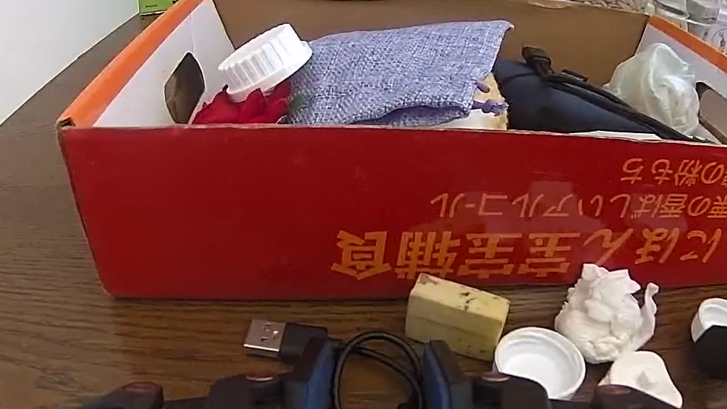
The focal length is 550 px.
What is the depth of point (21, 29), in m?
0.637
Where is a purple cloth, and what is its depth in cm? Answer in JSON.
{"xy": [414, 74], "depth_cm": 21.7}
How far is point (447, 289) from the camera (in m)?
0.174
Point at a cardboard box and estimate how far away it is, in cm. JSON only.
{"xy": [184, 211], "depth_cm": 16.6}
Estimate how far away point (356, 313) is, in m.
0.193
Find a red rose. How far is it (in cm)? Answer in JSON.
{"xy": [262, 107], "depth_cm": 22.0}
